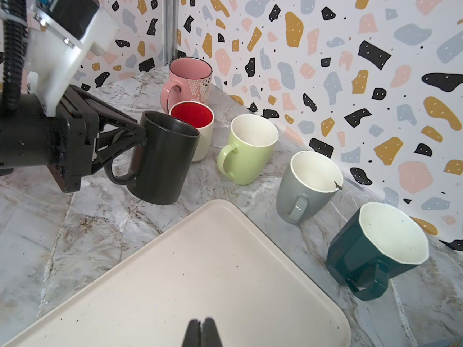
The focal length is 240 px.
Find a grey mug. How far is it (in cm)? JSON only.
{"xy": [325, 181], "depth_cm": 38.6}
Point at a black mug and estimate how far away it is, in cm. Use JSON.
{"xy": [162, 158], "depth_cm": 29.8}
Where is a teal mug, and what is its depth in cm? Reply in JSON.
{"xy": [366, 238], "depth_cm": 29.3}
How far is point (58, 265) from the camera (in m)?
0.34
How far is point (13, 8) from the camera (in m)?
0.16
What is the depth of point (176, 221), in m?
0.41
